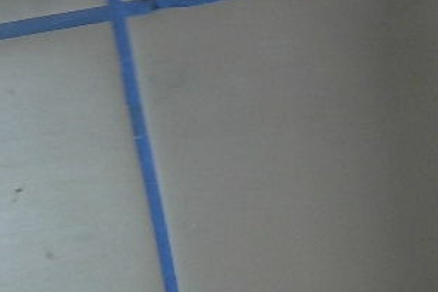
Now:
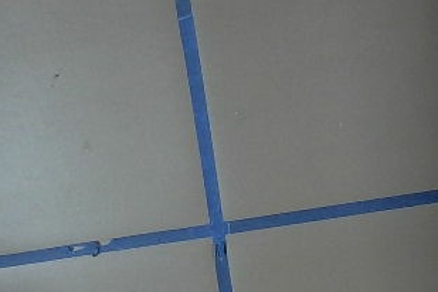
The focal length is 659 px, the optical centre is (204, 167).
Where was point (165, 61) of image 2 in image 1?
[122, 177]
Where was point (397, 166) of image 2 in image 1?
[355, 276]
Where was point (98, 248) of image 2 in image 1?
out of view
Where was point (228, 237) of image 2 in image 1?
out of view
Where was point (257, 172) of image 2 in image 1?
[215, 280]
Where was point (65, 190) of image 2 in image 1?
out of view
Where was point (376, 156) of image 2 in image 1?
[333, 266]
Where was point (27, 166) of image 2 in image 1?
out of view
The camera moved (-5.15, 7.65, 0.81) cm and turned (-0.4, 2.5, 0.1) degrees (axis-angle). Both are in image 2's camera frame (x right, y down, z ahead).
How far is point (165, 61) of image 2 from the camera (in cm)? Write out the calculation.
Same point in image 1: (122, 177)
Lens distortion: small
With the camera's turn undone = (122, 177) rotated by (0.4, -2.5, -0.1) degrees = (93, 173)
Disparity in y = 173 - 61 = 112 px
Pixels from centre = 173 - 167 = 6 px
Depth = (focal length * move down - pixels from centre * move ahead) / disparity = (659 * 7.65 - 6 * 0.81) / 112 = (5041.35 - 4.86) / 112 = 5036.49 / 112 = 45.0 cm
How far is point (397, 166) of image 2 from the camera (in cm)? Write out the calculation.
Same point in image 1: (355, 276)
Lens distortion: small
With the camera's turn undone = (355, 276) rotated by (0.4, -2.5, -0.1) degrees = (325, 270)
Disparity in y = 270 - 166 = 104 px
Pixels from centre = 270 - 167 = 103 px
Depth = (focal length * move down - pixels from centre * move ahead) / disparity = (659 * 7.65 - 103 * 0.81) / 104 = (5041.35 - 83.43) / 104 = 4957.92 / 104 = 47.7 cm
